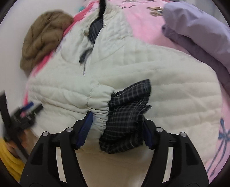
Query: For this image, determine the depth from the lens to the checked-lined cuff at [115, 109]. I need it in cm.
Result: Roughly 12.1 centimetres
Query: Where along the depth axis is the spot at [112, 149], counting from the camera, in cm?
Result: Roughly 10.4 centimetres
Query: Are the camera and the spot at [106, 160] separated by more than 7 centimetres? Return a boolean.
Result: True
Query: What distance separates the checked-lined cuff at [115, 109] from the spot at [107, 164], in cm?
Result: Roughly 9.6 centimetres
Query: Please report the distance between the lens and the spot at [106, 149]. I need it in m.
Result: Roughly 0.107 metres
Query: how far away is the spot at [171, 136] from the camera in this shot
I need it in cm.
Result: Roughly 6.3 centimetres
